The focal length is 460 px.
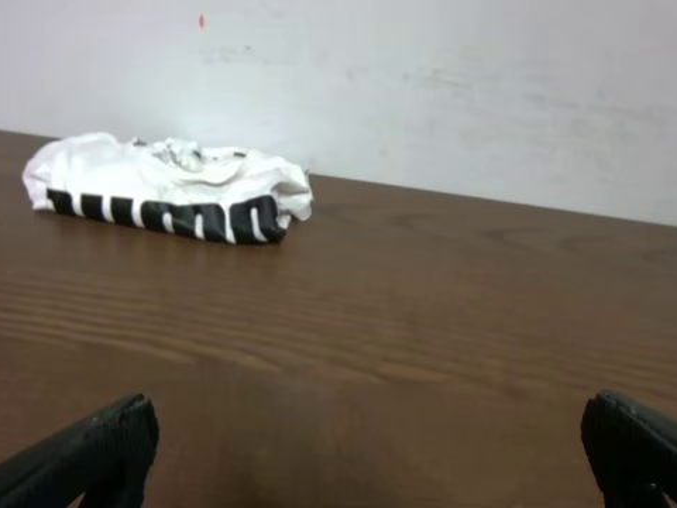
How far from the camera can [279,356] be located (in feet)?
1.094

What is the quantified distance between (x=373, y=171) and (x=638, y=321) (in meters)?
0.354

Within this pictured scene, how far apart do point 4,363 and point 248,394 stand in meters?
0.156

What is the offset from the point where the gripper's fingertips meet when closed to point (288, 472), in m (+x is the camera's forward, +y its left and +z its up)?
(0.164, 0.034, -0.089)

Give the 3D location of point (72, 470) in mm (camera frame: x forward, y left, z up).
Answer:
(72, 40, -33)

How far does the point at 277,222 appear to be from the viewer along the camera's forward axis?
455 mm

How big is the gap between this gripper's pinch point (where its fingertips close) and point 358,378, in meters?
0.235

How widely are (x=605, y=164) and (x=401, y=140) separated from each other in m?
0.271

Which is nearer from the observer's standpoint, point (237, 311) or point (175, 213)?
point (237, 311)

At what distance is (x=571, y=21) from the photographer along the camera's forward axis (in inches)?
19.51

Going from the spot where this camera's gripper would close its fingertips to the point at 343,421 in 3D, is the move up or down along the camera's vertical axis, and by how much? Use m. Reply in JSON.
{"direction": "down", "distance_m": 0.073}

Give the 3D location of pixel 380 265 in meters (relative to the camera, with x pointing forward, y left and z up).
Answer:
(0.449, -0.041, -0.012)

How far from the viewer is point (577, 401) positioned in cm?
32.3

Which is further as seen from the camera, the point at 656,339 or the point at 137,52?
the point at 137,52

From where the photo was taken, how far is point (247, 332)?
0.352 meters

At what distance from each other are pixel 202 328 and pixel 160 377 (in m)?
0.053

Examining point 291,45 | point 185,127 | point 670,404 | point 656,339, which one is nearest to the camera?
point 670,404

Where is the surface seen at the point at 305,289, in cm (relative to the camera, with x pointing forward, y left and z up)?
(40.4, 2.8, -3.1)

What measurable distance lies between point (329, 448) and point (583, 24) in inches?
20.45

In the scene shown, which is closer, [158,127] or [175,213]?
[175,213]

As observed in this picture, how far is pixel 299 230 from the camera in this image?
0.489m

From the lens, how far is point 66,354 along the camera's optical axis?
0.317 metres

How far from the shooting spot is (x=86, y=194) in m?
0.446

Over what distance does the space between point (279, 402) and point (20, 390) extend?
0.156 m

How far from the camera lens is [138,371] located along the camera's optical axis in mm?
310

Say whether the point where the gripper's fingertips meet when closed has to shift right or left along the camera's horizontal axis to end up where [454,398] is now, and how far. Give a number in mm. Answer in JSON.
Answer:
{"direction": "right", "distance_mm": 75}

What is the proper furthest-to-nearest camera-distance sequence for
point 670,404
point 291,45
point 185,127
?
1. point 185,127
2. point 291,45
3. point 670,404
